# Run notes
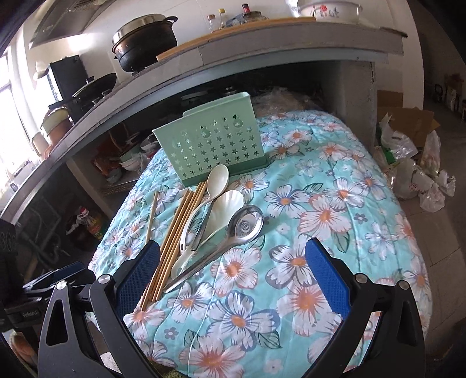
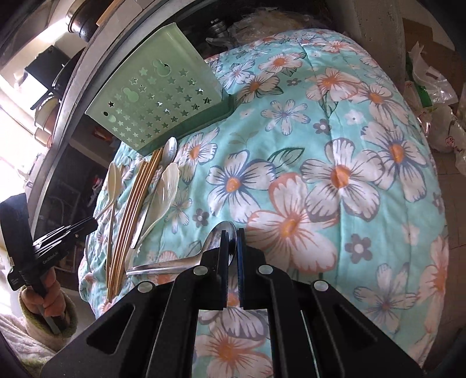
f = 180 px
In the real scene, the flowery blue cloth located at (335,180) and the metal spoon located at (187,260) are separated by 0.139 m, point to point.
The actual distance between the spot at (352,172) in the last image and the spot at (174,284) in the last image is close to 0.128 m.
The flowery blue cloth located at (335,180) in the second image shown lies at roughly 0.110 m from the camera.
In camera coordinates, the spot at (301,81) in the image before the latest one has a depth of 0.751 m.
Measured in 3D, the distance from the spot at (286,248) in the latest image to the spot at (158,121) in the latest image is 0.228 m.
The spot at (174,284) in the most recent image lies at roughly 0.070 m from the camera.
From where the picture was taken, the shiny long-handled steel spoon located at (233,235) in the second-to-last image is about 0.246 m away.
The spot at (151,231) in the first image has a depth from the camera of 0.303 m.
